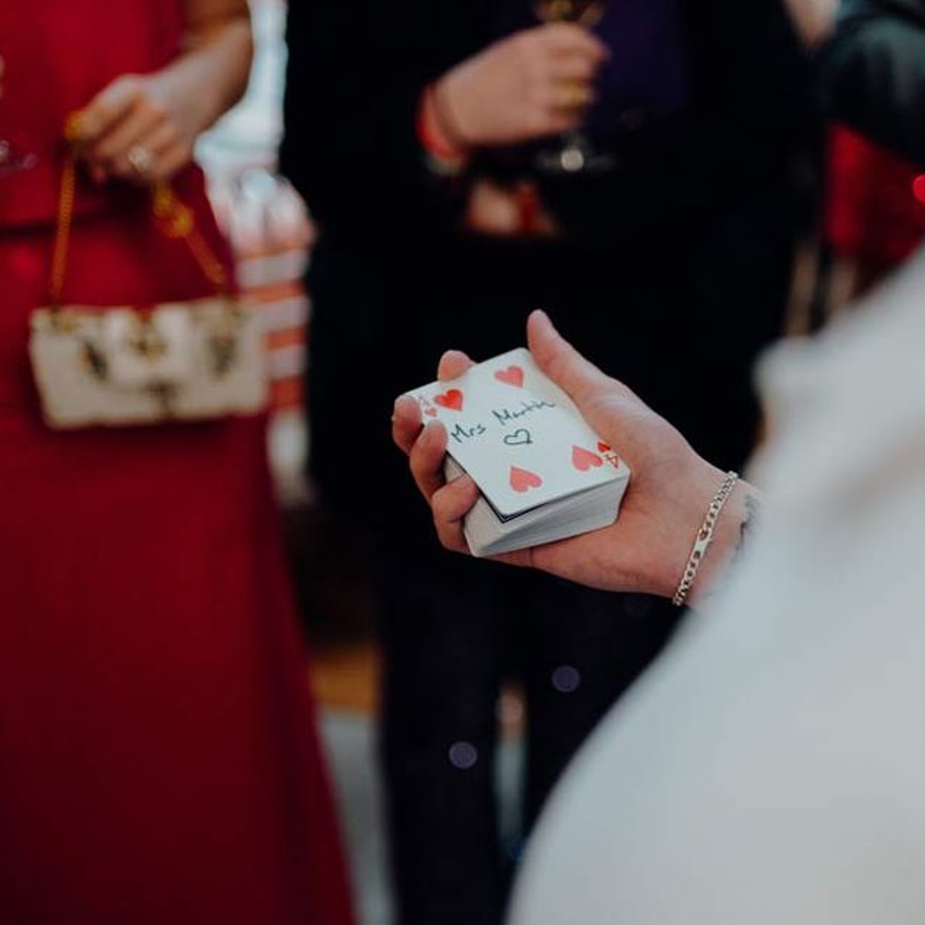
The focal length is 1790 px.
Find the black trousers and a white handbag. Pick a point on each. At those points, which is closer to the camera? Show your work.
Black trousers: at (490, 605), depth ≈ 148.2 cm
White handbag: at (145, 342), depth ≈ 126.4 cm
Compare the depths: 126.4 < 148.2
Closer to the camera: white handbag
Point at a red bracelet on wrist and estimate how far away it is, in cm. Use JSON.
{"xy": [437, 135], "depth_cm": 132.6}
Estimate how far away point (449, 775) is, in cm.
155.5
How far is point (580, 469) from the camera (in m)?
1.011
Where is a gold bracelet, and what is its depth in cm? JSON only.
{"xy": [703, 539], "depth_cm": 101.9}
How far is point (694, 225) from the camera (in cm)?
135.7
